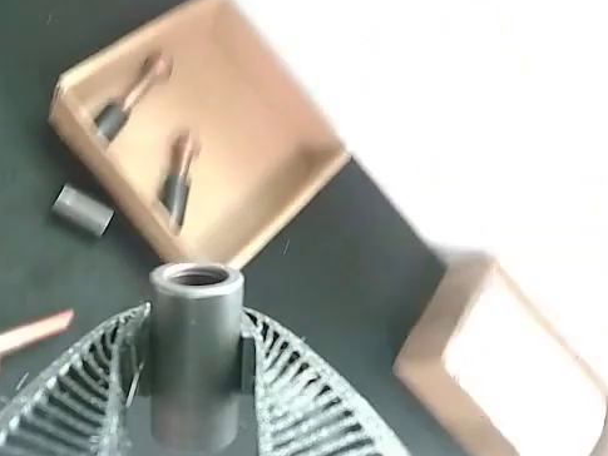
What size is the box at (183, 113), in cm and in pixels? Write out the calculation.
Actual size ≈ 16.0 cm
Edges: (122, 40), (280, 229)
Size in the image = sqrt((280 - 122)^2 + (229 - 40)^2) = 246 px
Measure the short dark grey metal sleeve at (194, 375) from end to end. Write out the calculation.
Actual size ≈ 4.2 cm
Edges: (192, 451), (197, 264)
Size in the image = sqrt((197 - 192)^2 + (451 - 264)^2) = 187 px
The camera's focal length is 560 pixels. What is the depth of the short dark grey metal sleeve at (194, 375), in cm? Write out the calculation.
Depth = focal length * actual size / size in the image = 560 * 4.2 / 187 = 12.6 cm
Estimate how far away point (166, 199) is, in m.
0.389
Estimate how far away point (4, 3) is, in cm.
38.1
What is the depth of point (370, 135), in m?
0.461
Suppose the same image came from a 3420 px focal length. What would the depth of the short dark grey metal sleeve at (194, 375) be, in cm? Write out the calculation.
Depth = focal length * actual size / size in the image = 3420 * 4.2 / 187 = 76.8 cm
